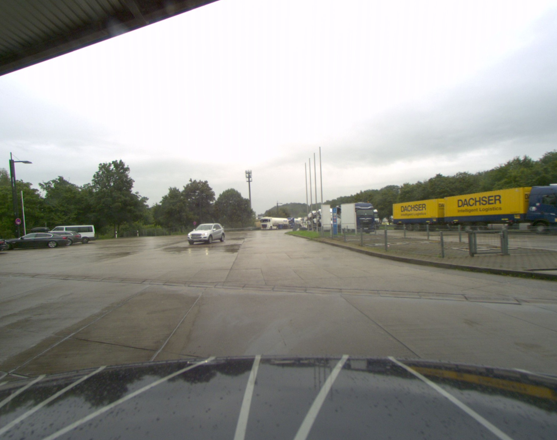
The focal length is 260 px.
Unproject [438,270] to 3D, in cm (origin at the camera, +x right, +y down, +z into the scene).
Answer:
(492, 159, 844)

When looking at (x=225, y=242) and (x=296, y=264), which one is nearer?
(x=296, y=264)

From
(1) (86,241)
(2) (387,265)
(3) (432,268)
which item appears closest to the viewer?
(3) (432,268)

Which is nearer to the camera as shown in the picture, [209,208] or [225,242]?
[225,242]

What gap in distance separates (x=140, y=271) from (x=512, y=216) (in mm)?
29615

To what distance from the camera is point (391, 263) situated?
10.2 m

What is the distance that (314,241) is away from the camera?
71.7 feet

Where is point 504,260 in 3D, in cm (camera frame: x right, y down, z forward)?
(735, 135, 909)

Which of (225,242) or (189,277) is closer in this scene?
(189,277)

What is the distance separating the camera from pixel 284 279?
24.8 ft

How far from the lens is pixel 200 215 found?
5594 cm

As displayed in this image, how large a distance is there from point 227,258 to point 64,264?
7517 mm

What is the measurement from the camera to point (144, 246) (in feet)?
68.2

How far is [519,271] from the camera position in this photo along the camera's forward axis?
299 inches

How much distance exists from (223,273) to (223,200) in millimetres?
59783

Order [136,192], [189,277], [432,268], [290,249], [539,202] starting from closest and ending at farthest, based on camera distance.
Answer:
[189,277] → [432,268] → [290,249] → [539,202] → [136,192]

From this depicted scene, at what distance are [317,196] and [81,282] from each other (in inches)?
1073

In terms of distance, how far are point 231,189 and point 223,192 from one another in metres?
2.18

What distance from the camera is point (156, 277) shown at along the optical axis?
8.18m

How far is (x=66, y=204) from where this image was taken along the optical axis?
3731 cm

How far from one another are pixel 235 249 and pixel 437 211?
26.6 meters

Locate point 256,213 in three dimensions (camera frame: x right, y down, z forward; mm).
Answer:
(-6407, -1837, 71118)

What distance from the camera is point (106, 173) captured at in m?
39.4
